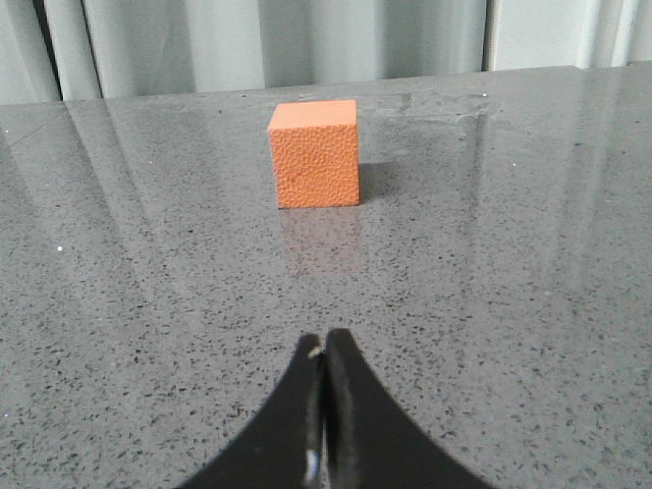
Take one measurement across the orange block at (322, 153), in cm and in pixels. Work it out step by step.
Physical span ≈ 5.9 cm
Opposite edges: (272, 156), (358, 151)
Span in the image = √((358 − 272)² + (156 − 151)²) = 86 px
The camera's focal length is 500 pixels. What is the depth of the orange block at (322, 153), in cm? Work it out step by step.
Distance from the camera = focal length × physical span ÷ span in the image = 500 × 5.9 ÷ 86 = 34.3 cm
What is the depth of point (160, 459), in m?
0.182
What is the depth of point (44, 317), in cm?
26.1
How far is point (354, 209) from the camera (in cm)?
35.1
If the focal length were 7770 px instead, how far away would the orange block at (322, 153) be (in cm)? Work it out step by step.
Distance from the camera = focal length × physical span ÷ span in the image = 7770 × 5.9 ÷ 86 = 533.1 cm
